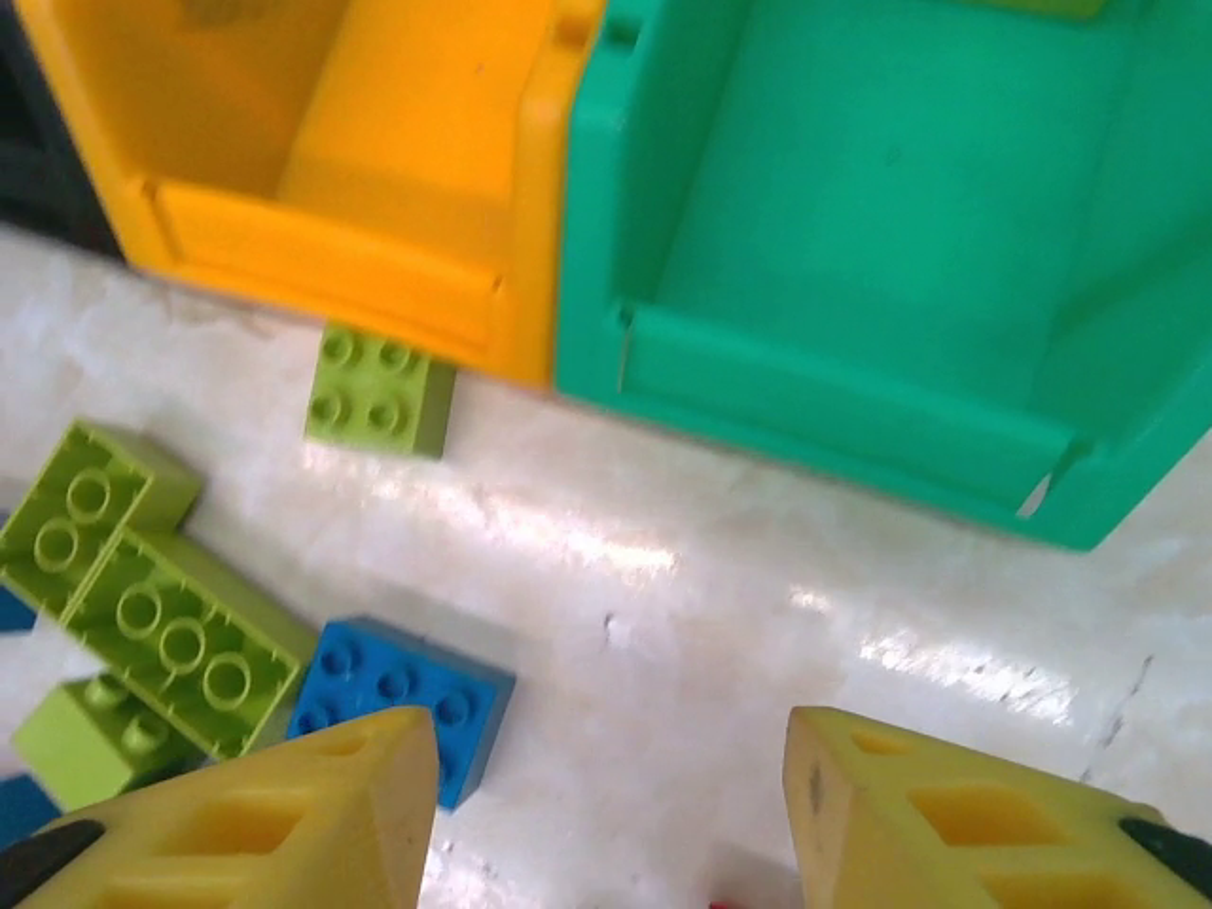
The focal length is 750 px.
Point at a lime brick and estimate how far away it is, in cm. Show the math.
Position in the image: (379, 389)
Edges: (314, 380), (450, 406)
Size in the image = √((450 − 314)² + (406 − 380)²) = 138 px
True size ≈ 3.6 cm
Depth = focal length × true size ÷ size in the image = 750 × 3.6 ÷ 138 = 19.6 cm
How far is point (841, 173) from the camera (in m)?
0.198
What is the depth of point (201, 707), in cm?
19.2
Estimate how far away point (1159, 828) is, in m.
0.062
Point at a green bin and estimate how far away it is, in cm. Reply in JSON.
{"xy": [891, 247], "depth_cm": 19.3}
